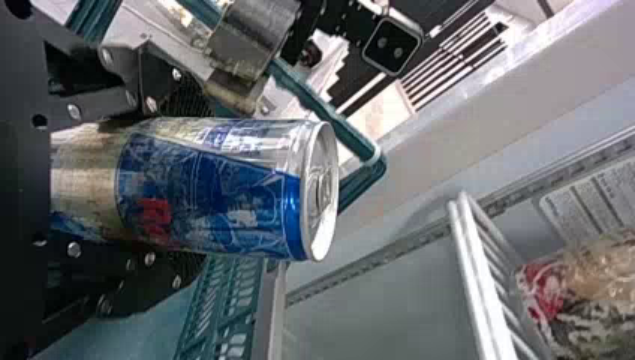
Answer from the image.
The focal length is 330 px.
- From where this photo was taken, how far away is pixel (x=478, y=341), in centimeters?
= 15.6
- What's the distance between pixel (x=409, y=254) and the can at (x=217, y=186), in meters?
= 0.237
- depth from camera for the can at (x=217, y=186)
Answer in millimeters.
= 113
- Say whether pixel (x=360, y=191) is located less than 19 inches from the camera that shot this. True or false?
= true
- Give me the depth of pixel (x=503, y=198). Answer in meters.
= 0.258
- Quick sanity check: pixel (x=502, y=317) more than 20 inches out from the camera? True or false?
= false
